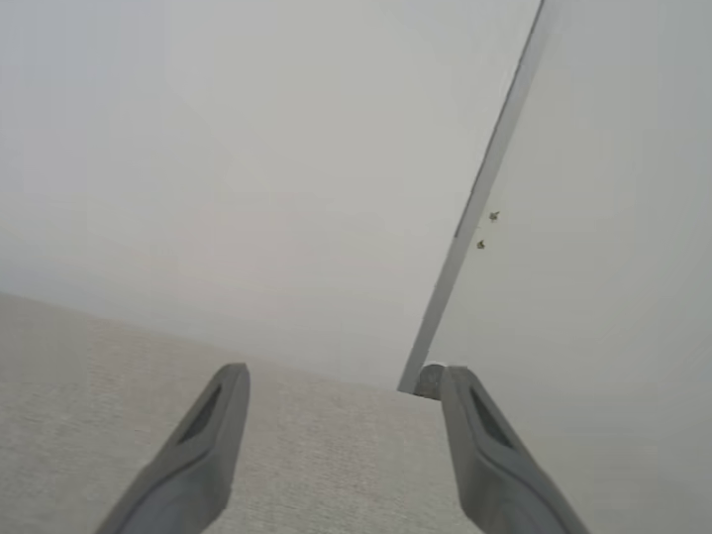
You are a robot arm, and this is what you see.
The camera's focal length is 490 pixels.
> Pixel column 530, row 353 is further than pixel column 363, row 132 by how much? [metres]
0.128
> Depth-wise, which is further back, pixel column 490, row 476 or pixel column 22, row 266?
pixel column 22, row 266
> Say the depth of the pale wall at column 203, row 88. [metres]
0.488
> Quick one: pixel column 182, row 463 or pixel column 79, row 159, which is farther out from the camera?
pixel column 79, row 159
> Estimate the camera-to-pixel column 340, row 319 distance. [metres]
0.574
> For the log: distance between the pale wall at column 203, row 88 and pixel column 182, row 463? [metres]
0.479
